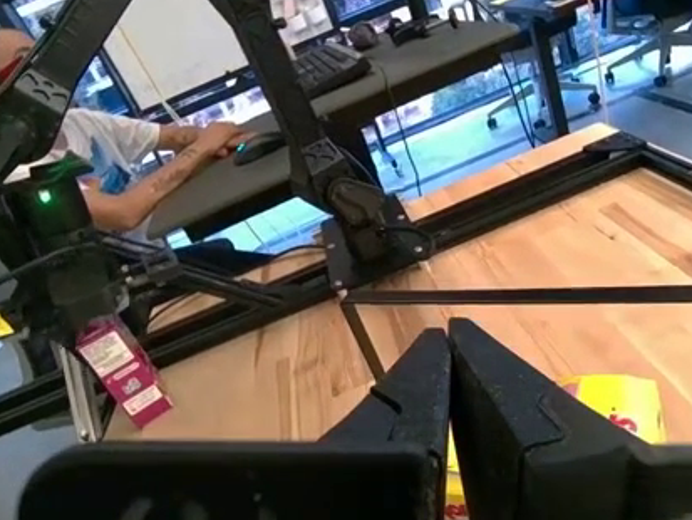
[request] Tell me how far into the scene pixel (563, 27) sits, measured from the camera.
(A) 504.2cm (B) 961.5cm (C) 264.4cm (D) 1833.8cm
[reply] C
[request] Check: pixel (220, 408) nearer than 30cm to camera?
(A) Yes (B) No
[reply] B
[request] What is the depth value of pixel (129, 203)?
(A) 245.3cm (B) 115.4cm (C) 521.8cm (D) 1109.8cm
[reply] B
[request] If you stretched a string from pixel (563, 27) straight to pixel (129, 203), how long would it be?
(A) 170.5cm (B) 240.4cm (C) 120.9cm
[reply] B
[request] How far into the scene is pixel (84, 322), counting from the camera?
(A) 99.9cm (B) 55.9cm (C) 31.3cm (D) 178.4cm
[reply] B
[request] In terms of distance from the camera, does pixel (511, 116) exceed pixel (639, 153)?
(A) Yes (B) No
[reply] A
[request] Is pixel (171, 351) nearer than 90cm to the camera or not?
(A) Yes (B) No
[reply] A
